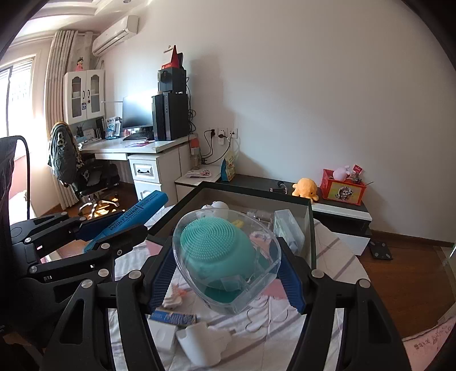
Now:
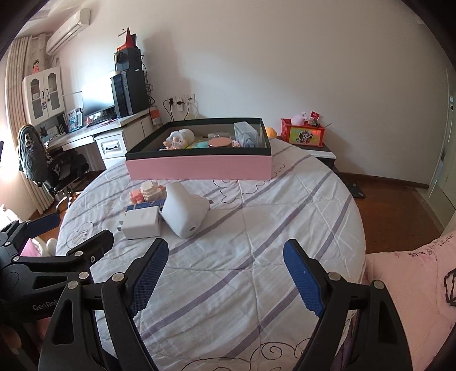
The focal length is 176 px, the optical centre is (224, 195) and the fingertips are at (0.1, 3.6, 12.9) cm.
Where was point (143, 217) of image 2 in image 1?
[159, 335]
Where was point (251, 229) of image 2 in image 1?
[266, 368]
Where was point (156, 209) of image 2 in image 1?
[173, 331]
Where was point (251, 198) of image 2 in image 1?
[277, 330]
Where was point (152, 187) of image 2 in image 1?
[172, 295]
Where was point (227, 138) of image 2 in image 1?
[267, 234]
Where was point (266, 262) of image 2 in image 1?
out of view
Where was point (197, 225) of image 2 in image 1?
[213, 362]
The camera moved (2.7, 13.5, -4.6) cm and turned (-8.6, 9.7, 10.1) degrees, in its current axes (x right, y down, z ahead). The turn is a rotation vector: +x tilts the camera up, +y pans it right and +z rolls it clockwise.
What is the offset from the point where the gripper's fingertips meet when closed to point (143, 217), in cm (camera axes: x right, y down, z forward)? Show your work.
Match in image 1: (159, 335)
Lens distortion: too large to triangulate
Depth: about 21.1 cm
Right of the camera: about -10.5 cm
Down from the camera: about 2.8 cm
From the fingertips = (right, down, depth) - fingertips = (-10.5, 2.8, 21.1) - (0.1, 3.6, 12.9) = (-10.6, -0.8, 8.2) cm
Between the fingers? no
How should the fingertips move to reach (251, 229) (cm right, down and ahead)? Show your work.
Match in image 1: (266, 368)
Lens distortion: too large to triangulate
Depth: about 21.1 cm
Right of the camera = (x - centre x) * depth / focal length = (251 - 224) * 21.1 / 176 = 3.2 cm
Down from the camera = (y - centre y) * depth / focal length = (229 - 195) * 21.1 / 176 = 4.1 cm
From the fingertips = (right, down, depth) - fingertips = (3.2, 4.1, 21.1) - (0.1, 3.6, 12.9) = (3.1, 0.5, 8.2) cm
Between the fingers? no
